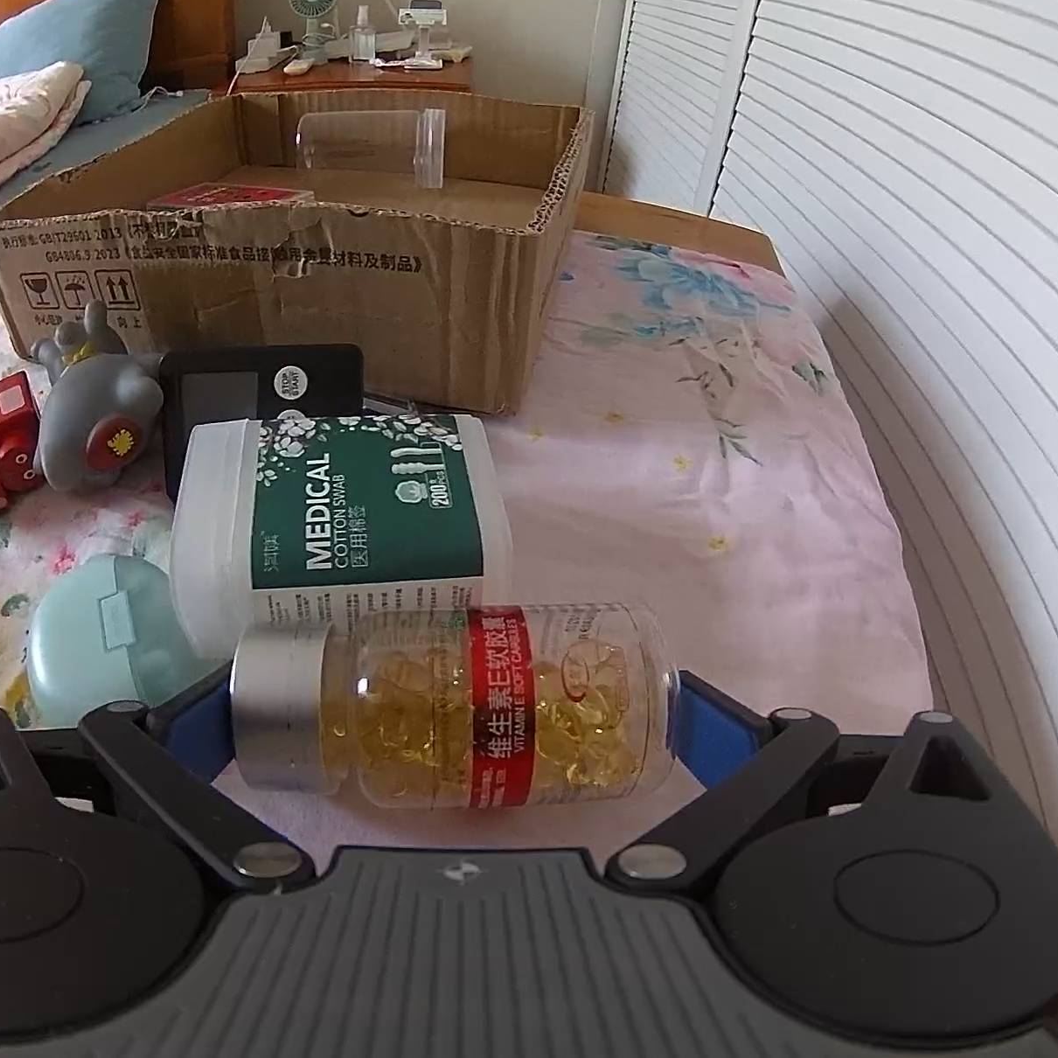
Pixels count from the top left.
If you index the photo as a matrix with rows counted from the top, does the vitamin bottle at pixel <481, 708> sit in a later row than the black timer?
=> yes
When the black timer is dragged toward the photo's centre, which side of it trails, right or left?
=> left
Sweeping your eyes across from the right edge, would the black timer be seen before or after the midpoint?
=> after
If the only one of the vitamin bottle at pixel <481, 708> and the black timer left unmoved is the one nearest the lens, is the black timer left unmoved?
=> no
If the robot must leave behind whichever item appears nearer the bottom of the photo, which of the vitamin bottle at pixel <481, 708> or the black timer does it take?
=> the black timer
